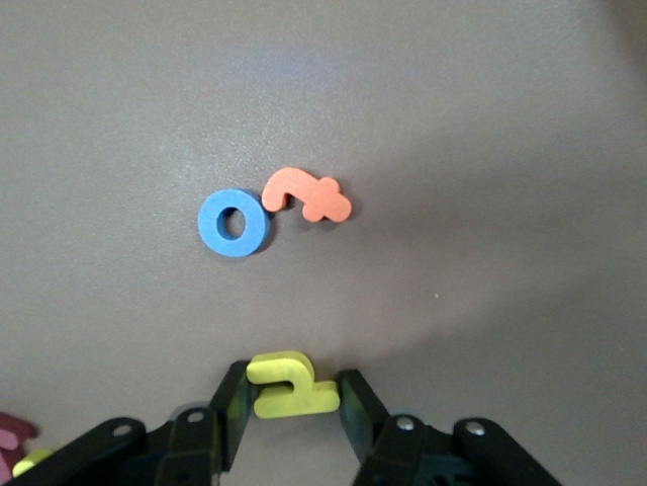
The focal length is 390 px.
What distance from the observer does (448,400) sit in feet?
0.495

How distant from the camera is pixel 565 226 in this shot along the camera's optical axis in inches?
5.40

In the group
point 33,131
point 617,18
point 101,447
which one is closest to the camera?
point 101,447

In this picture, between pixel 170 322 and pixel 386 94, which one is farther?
pixel 170 322

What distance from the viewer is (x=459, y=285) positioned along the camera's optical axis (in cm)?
14.4

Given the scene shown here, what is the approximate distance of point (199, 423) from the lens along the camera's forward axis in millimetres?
113

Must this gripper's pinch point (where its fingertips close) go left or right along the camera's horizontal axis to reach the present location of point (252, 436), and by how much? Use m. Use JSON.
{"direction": "left", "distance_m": 0.020}

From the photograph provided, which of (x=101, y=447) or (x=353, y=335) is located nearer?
(x=101, y=447)

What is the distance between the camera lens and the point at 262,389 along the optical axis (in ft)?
0.515

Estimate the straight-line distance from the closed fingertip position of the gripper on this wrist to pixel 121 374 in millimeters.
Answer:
76

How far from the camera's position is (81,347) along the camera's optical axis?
16.4 cm

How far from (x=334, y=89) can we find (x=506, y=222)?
0.255ft

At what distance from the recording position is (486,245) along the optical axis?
0.141 meters

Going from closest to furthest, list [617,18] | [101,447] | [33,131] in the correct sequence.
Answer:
[101,447]
[617,18]
[33,131]

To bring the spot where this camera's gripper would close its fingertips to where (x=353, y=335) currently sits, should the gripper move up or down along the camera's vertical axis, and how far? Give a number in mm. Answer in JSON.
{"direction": "up", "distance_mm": 25}

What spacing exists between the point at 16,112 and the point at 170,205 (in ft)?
0.234

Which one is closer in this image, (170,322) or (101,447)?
(101,447)

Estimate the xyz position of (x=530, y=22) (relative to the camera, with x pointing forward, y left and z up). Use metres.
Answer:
(0.129, -0.068, 0.074)

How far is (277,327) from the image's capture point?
0.154 metres

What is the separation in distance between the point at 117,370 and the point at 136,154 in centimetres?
9.0

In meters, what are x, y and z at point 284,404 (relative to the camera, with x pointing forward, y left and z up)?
(0.150, 0.016, -0.062)

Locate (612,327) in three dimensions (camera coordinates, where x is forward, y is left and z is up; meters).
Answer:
(0.140, -0.104, -0.030)

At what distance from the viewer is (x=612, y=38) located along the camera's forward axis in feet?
0.417

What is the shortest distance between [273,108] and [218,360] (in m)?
0.101

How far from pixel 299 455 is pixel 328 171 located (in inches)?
4.55

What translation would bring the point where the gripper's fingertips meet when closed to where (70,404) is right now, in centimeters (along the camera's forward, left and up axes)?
(0.5, 10.1, -1.0)
